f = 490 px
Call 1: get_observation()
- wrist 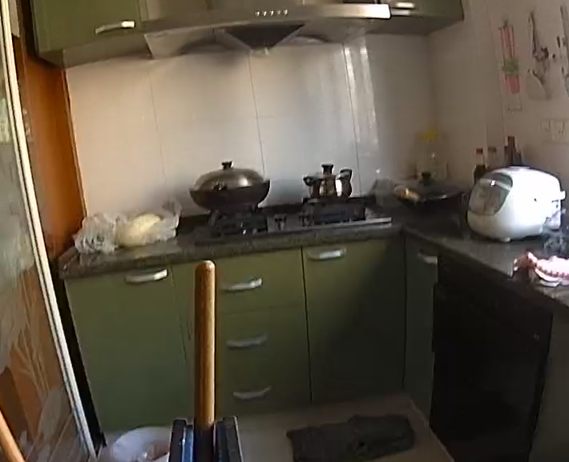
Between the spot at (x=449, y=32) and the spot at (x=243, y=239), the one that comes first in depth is the spot at (x=243, y=239).
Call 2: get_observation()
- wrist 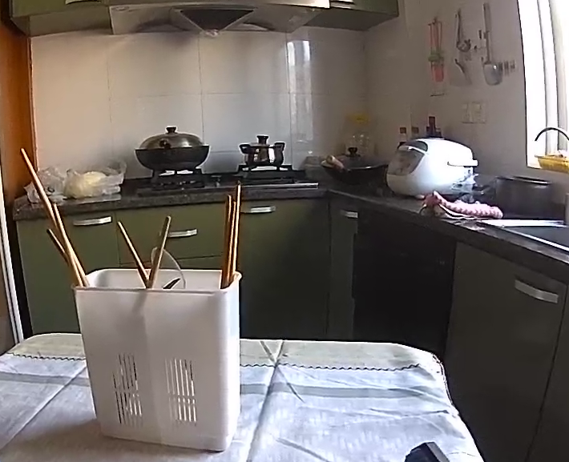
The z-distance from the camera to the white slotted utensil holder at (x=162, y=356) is 0.4m.
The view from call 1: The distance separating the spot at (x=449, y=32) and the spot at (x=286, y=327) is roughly 1.6m.
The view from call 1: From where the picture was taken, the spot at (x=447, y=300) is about 1.5m away.
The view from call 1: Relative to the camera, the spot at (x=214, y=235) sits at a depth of 1.9m.
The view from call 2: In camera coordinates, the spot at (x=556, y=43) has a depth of 1.6m.
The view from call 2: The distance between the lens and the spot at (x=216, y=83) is 2.4m.
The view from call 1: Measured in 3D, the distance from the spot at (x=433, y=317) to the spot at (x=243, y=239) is 0.7m.
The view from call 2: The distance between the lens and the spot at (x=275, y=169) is 2.3m.
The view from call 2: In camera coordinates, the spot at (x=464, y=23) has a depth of 1.9m.
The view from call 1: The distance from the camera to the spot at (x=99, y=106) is 2.1m.
